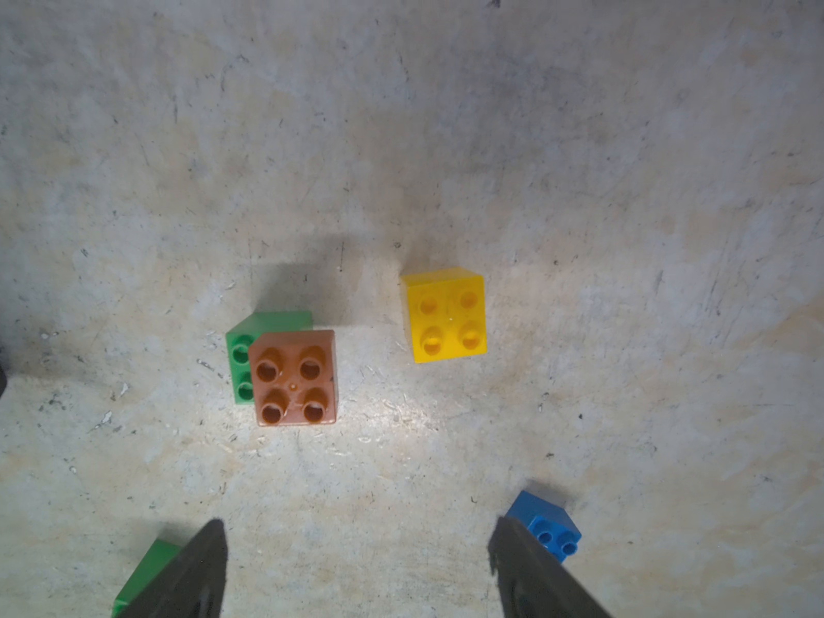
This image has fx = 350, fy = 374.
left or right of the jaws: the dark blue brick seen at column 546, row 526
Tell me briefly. Right, no doubt.
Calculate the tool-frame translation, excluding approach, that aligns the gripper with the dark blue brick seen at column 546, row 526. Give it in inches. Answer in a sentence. The in-plane displacement from the gripper axis to the dark blue brick seen at column 546, row 526 amounts to 4.0 inches to the right and 3.7 inches down.
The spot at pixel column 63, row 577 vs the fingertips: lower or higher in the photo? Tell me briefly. The spot at pixel column 63, row 577 is lower in the photo.
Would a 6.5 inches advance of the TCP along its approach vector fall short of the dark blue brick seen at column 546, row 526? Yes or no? No.
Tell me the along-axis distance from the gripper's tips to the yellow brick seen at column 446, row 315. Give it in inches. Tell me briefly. Around 2.8 inches forward.
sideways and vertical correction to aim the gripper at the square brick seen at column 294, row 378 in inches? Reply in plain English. 1.1 inches to the left and 0.5 inches up, then it's aligned.
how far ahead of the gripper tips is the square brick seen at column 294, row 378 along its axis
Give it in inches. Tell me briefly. About 1.9 inches along the axis.
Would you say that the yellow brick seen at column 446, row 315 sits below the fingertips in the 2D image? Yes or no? No.
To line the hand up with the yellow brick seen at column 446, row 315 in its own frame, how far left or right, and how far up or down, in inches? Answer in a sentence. The in-plane displacement from the gripper axis to the yellow brick seen at column 446, row 315 amounts to 1.3 inches to the right and 1.1 inches up.
